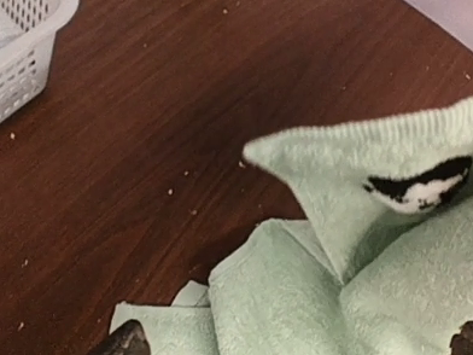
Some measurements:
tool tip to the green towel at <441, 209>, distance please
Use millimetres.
Around 137 millimetres, I'd say.

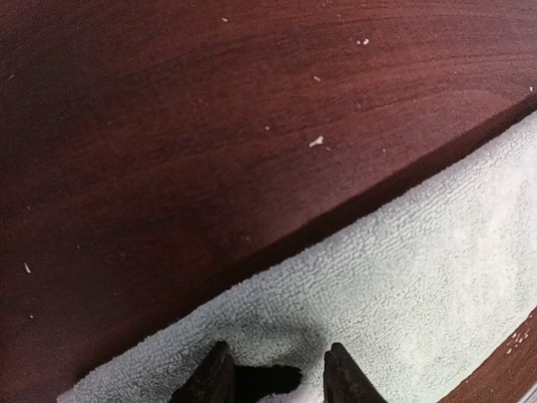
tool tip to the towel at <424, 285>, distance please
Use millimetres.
Around 65 millimetres, I'd say.

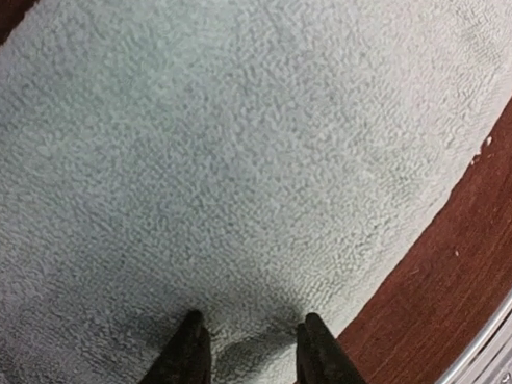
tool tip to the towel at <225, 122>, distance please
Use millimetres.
Around 60 millimetres, I'd say.

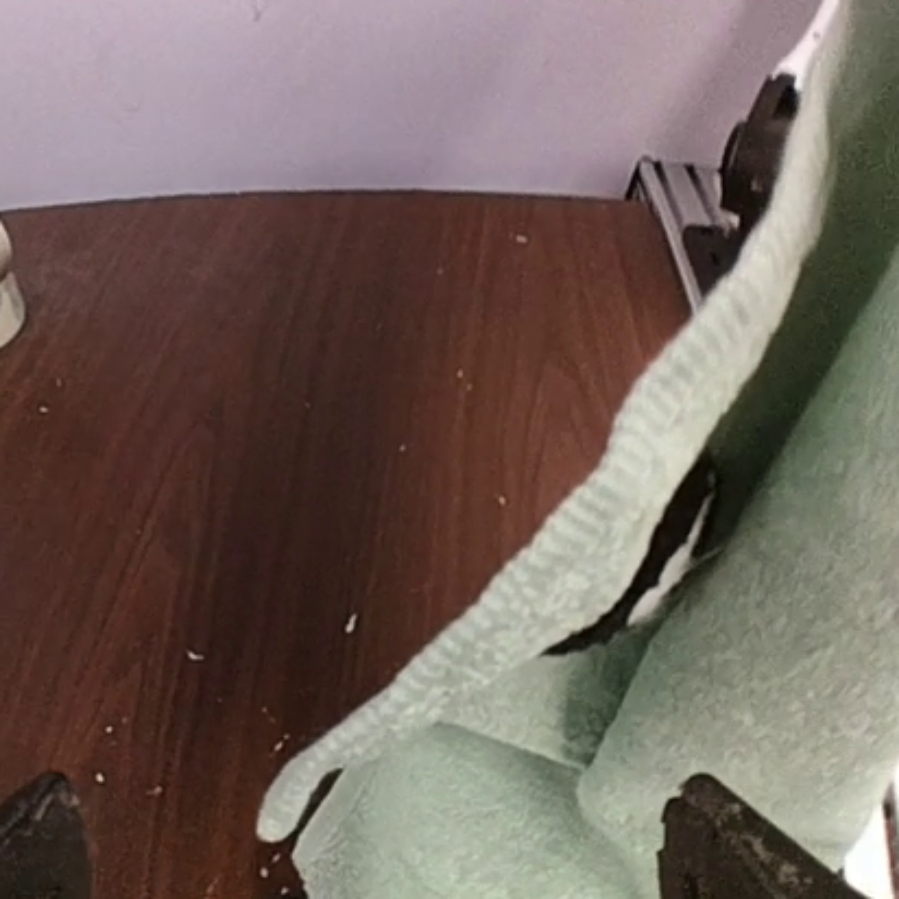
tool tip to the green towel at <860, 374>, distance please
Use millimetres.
Around 99 millimetres, I'd say.

